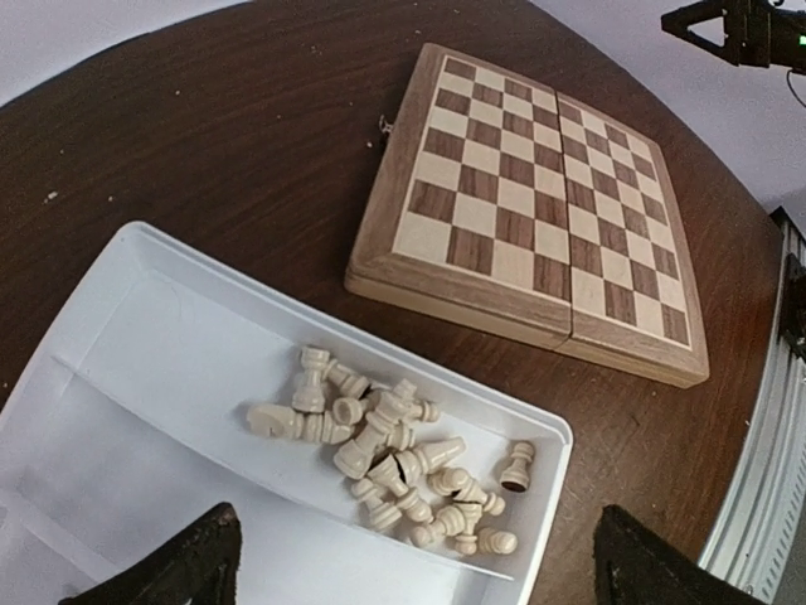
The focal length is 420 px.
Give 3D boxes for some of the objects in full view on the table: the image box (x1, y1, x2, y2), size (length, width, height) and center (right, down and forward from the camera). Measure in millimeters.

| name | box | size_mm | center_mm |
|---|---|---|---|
| wooden chess board | [346, 44, 709, 387] | [278, 278, 26] | [125, -90, 327] |

